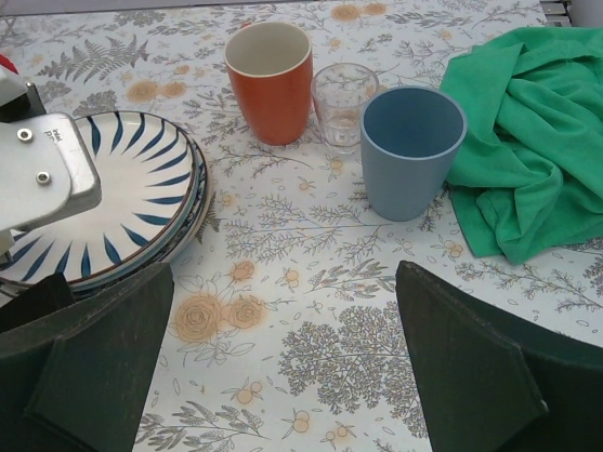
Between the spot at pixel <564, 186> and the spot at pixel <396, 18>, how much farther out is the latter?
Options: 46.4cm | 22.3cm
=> 22.3cm
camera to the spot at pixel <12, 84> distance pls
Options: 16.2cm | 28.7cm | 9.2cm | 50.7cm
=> 16.2cm
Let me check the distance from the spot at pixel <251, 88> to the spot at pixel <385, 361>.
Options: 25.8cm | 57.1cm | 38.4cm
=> 25.8cm
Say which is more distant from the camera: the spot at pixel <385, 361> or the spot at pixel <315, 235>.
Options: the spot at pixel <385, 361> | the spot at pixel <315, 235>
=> the spot at pixel <315, 235>
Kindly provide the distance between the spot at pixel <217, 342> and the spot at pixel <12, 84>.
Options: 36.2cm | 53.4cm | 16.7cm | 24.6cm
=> 24.6cm
